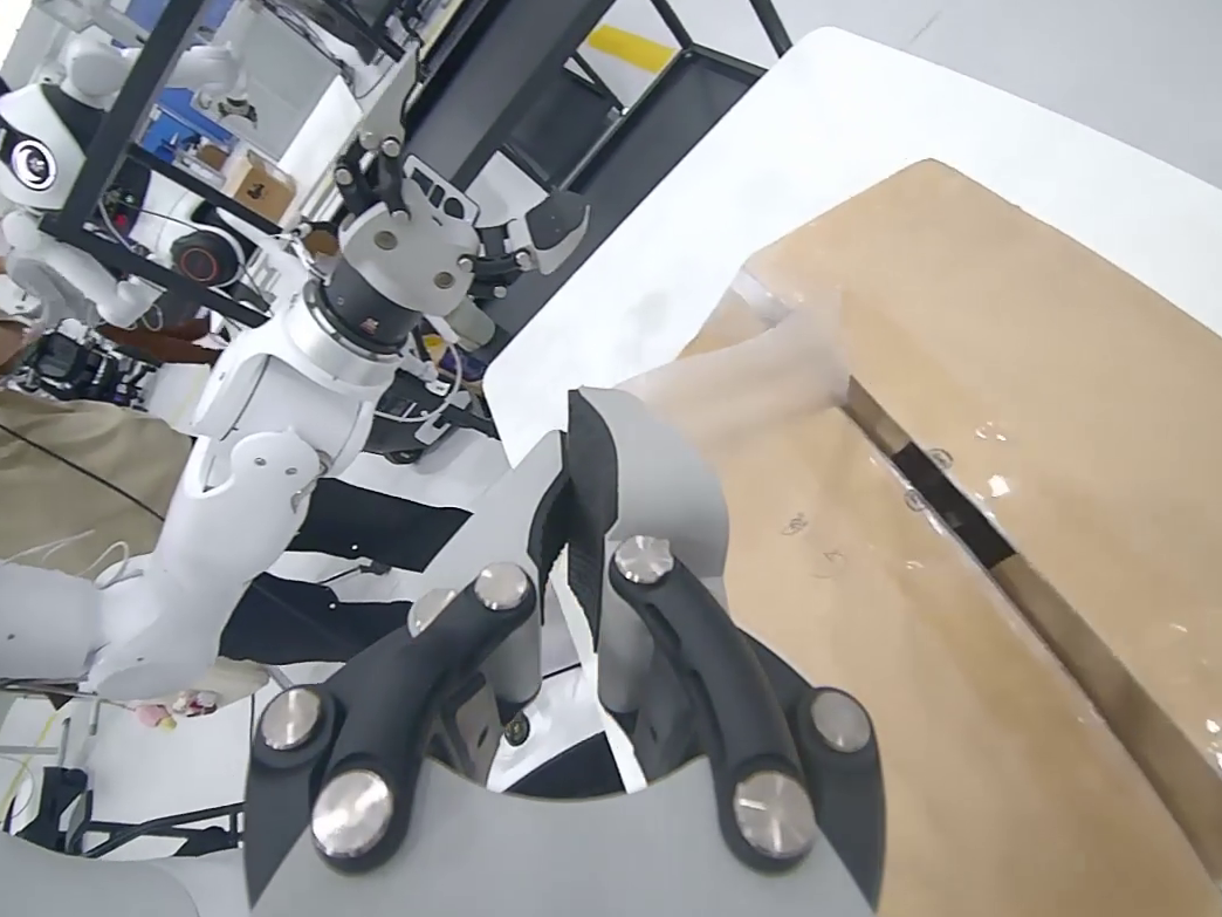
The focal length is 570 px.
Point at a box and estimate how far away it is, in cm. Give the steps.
Location: (256, 182)
Edges: (232, 167), (289, 205)
Size in the image = √((289 - 232)² + (205 - 167)²) = 69 px
Actual size ≈ 19.0 cm
Distance = focal length · actual size / size in the image = 570 · 19.0 / 69 = 157.0 cm
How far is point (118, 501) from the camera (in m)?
0.73
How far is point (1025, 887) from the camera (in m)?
0.18
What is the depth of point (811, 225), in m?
0.33
